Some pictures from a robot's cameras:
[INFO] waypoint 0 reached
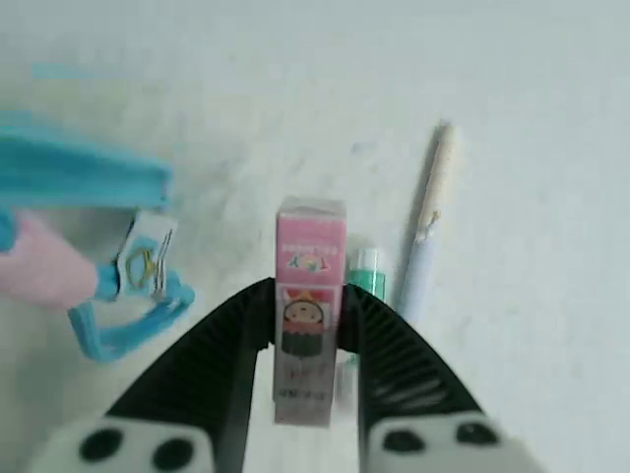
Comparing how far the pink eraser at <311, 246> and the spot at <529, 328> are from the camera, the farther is the spot at <529, 328>.
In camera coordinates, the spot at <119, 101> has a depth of 10.8 in.
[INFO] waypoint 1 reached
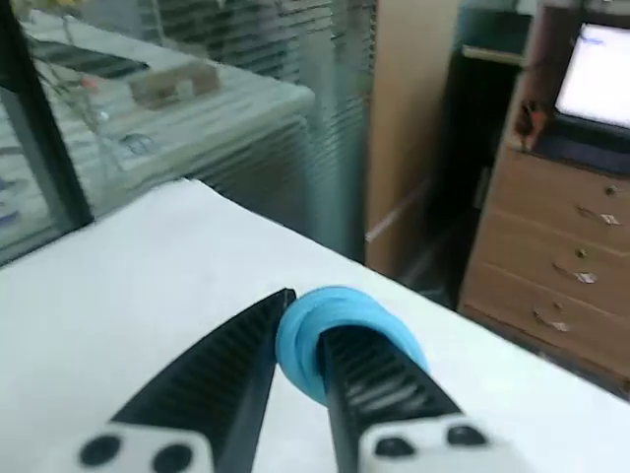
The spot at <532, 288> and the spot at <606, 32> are 28.3 in apart.
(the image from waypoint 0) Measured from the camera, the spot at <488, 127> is 11.8 in away.
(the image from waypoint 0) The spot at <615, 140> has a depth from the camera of 12.1 in.
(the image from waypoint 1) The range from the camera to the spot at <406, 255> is 70.7 in.
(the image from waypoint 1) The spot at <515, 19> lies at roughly 71.2 in from the camera.
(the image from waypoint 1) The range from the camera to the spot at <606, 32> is 43.3 in.
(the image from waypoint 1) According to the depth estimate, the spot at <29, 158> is 24.3 in from the camera.
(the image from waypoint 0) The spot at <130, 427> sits 3.0 in from the camera.
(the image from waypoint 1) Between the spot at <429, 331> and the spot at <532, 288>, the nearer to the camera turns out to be the spot at <429, 331>.
